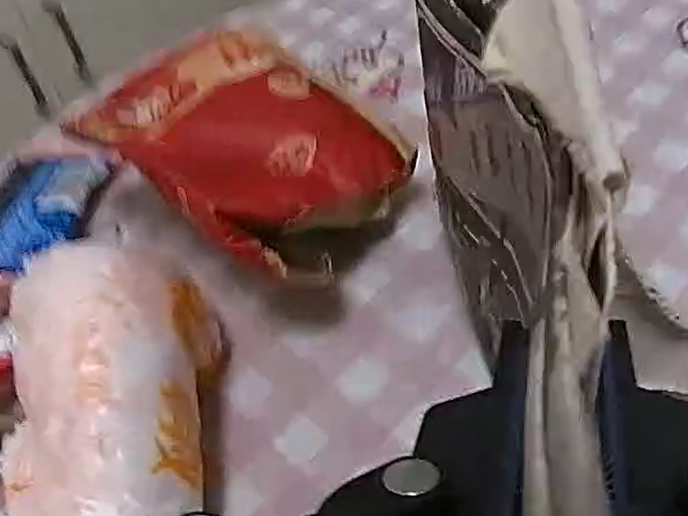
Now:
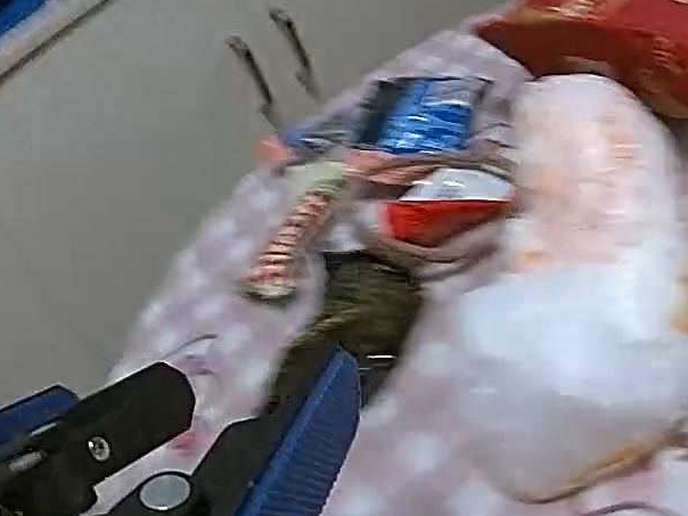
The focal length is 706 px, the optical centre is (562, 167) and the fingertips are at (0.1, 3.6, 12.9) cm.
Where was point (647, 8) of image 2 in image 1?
[225, 110]
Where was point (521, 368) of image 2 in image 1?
out of view
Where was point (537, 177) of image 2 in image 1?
[23, 388]
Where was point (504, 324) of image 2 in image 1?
out of view
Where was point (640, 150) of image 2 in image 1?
[110, 376]
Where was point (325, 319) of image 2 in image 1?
out of view
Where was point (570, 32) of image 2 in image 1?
[129, 150]
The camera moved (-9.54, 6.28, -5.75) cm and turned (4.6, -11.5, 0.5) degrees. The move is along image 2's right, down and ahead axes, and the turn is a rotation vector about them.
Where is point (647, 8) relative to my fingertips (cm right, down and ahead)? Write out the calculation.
Same point in image 1: (225, 110)
Lens distortion: too large to triangulate
Depth by eye ≈ 27.3 cm
Right of the camera ≈ 3.4 cm
Down from the camera ≈ -6.3 cm
Offset = (right, down, depth) − fingertips = (3.4, -6.3, 27.3) − (0.1, 3.6, 12.9) = (3.3, -9.9, 14.4) cm
Between the fingers? no
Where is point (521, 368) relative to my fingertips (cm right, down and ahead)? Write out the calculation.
Same point in image 1: out of view, so can't triangulate
Depth by eye ≈ 16.4 cm
Right of the camera = (x − centre x) × depth ÷ focal length = (521 − 562) × 16.4 ÷ 706 = -1.0 cm
Down from the camera = (y − centre y) × depth ÷ focal length = (368 − 167) × 16.4 ÷ 706 = 4.7 cm
Offset = (right, down, depth) − fingertips = (-1.0, 4.7, 16.4) − (0.1, 3.6, 12.9) = (-1.1, 1.1, 3.5) cm
Between the fingers? no
